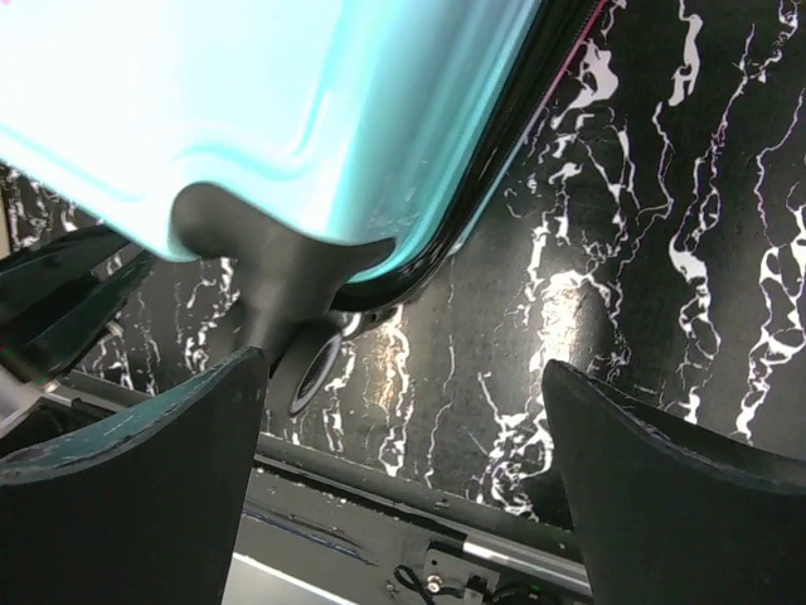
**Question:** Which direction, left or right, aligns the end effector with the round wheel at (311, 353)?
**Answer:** left

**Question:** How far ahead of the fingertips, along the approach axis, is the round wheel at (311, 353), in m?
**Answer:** 0.052

